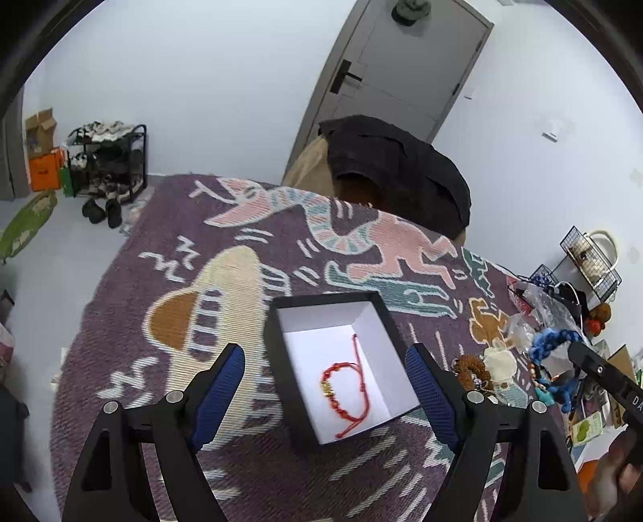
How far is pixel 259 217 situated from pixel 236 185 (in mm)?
66

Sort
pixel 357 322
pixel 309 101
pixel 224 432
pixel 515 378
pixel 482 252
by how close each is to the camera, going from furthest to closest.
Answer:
1. pixel 309 101
2. pixel 482 252
3. pixel 515 378
4. pixel 357 322
5. pixel 224 432

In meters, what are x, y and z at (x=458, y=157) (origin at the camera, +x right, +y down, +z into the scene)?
(0.825, -0.745, 1.217)

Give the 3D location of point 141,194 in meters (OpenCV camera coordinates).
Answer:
(-1.273, -0.595, 1.306)

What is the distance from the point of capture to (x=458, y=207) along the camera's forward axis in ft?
1.929

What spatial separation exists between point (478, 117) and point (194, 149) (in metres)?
1.803

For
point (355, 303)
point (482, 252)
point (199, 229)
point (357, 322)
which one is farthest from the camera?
point (482, 252)

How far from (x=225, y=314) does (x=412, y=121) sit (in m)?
1.717

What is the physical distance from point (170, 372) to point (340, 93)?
1.581 meters

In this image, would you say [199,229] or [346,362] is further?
[199,229]

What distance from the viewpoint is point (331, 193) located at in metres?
0.555

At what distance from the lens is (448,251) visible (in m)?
0.456

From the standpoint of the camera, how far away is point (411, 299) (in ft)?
1.121

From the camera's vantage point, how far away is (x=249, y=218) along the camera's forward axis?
0.334m

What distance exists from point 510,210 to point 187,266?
1.255 m

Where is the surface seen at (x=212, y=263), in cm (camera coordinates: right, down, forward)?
(-12.5, -1.8, 25.9)

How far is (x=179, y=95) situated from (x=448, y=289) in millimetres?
1682

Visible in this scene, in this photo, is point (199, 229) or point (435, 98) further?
point (435, 98)

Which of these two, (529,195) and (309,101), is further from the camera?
(309,101)

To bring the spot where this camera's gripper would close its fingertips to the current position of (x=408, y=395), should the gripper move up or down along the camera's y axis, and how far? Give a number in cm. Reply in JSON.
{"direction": "down", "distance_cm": 6.6}

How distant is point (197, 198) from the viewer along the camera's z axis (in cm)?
31.2

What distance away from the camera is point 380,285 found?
337mm

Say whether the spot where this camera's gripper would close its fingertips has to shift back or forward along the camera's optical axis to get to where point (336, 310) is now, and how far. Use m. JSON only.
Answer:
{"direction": "forward", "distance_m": 0.099}

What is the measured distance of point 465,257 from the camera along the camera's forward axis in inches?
18.73

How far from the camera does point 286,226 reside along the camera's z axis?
0.352 metres

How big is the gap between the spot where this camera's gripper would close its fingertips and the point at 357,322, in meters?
0.132

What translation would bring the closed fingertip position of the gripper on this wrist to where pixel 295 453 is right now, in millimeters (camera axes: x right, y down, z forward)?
(-22, 104, 30)
